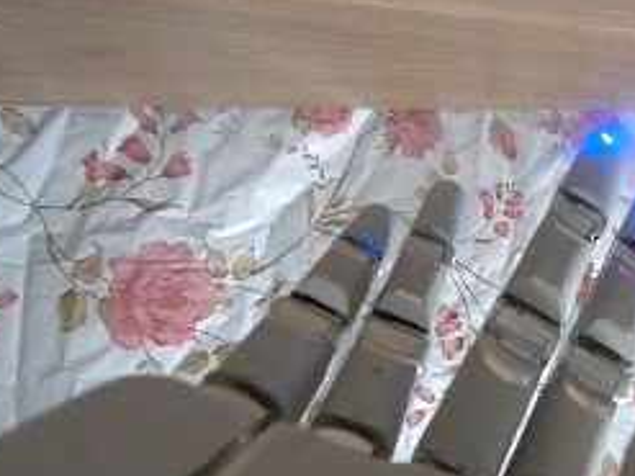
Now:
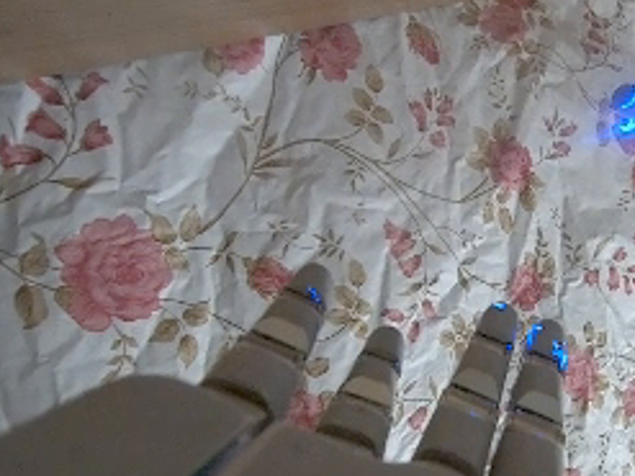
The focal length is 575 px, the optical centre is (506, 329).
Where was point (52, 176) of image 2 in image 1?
[128, 194]
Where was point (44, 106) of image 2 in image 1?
[139, 132]
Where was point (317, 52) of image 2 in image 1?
[400, 130]
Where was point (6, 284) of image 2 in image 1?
[56, 284]
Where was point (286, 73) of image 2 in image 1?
[368, 143]
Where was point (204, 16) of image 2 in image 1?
[298, 74]
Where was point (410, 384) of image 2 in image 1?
hidden
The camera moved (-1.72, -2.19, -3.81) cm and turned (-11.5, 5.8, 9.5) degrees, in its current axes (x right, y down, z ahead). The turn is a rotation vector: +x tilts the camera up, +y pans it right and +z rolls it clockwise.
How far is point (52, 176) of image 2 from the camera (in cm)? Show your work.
Match in image 1: (128, 194)
Lens distortion: small, but non-square pixels can throw off triangulation
Depth ≈ 43.7 cm
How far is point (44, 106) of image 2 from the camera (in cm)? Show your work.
Match in image 1: (139, 132)
Lens distortion: small, but non-square pixels can throw off triangulation
Depth ≈ 43.6 cm
